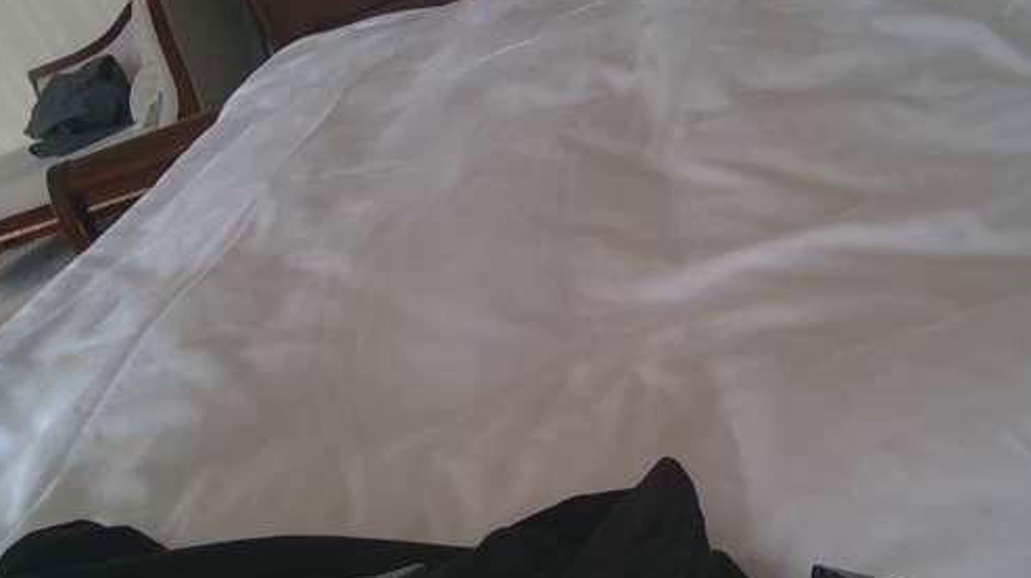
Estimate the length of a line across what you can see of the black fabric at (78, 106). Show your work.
Physical span: about 41.9 cm
Edge pixels: (26, 131), (129, 84)
Apparent span = sqrt((129 - 26)^2 + (131 - 84)^2) = 113 px
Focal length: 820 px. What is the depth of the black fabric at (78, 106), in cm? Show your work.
Depth = focal length * physical span / apparent span = 820 * 41.9 / 113 = 304.1 cm
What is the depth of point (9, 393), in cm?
61.1
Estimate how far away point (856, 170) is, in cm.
50.0
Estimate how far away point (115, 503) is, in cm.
44.8
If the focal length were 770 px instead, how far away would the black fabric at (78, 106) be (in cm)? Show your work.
Depth = focal length * physical span / apparent span = 770 * 41.9 / 113 = 285.5 cm
